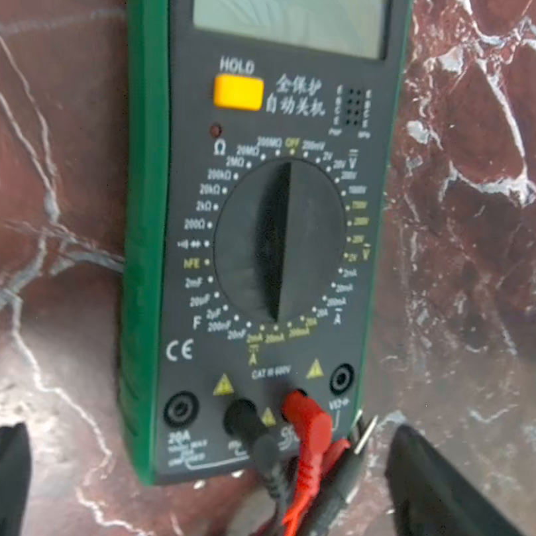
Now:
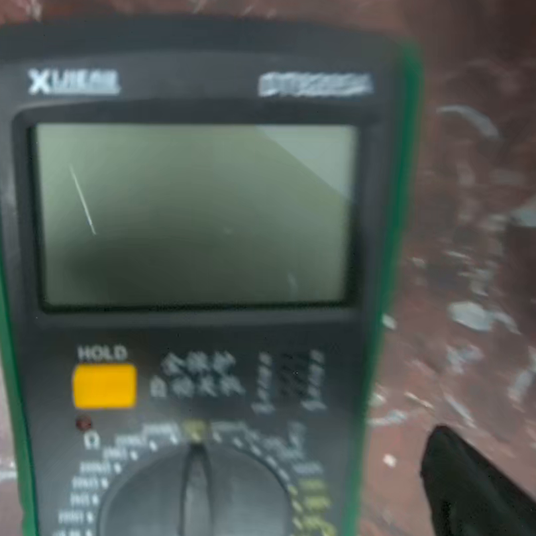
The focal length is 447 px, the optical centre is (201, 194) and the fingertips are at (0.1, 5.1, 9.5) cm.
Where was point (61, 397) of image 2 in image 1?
[201, 103]
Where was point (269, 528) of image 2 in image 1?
[331, 243]
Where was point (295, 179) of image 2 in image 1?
out of view
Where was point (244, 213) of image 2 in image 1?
out of view
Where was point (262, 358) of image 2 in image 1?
[338, 89]
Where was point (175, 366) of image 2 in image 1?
[285, 86]
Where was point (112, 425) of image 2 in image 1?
[236, 135]
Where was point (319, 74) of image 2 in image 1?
out of view
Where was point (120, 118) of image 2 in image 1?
out of view
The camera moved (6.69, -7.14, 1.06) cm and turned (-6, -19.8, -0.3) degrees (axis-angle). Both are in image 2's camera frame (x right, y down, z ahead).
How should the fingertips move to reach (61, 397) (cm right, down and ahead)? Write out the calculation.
Same point in image 1: (201, 103)
Lens distortion: small
Without the rotation = (201, 103) rotated by (6, 19.8, 0.3) degrees = (365, 45)
Shift in y = 45 − 397 = -352 px
Pixels from centre = 45 − 194 = -149 px
Depth = (focal length × move down − pixels from centre × move ahead) ÷ shift = (447 × (-7.14) − (-149) × 1.06) ÷ (-352) = (-3191.58 − (-157.94)) ÷ (-352) = -3033.64 ÷ (-352) = 8.6 cm
Right of the camera ≈ -2.7 cm
Down from the camera ≈ 3.7 cm
From the fingertips = (right, down, depth) − fingertips = (-2.7, 3.7, 8.6) − (0.1, 5.1, 9.5) = (-2.8, -1.4, -0.9) cm
Would closing now pinch that exact spot? maybe
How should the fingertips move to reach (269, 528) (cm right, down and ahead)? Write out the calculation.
Same point in image 1: (331, 243)
Lens distortion: small
Without the rotation = (331, 243) rotated by (6, 19.8, 0.3) degrees = (524, 201)
Shift in y = 201 − 528 = -327 px
Pixels from centre = 201 − 194 = 7 px
Depth = (focal length × move down − pixels from centre × move ahead) ÷ shift = (447 × (-7.14) − 7 × 1.06) ÷ (-327) = (-3191.58 − 7.42) ÷ (-327) = -3199 ÷ (-327) = 9.8 cm
Right of the camera ≈ 1.5 cm
Down from the camera ≈ 6.8 cm
From the fingertips = (right, down, depth) − fingertips = (1.5, 6.8, 9.8) − (0.1, 5.1, 9.5) = (1.4, 1.7, 0.3) cm
Would closing now pinch that exact spot? maybe
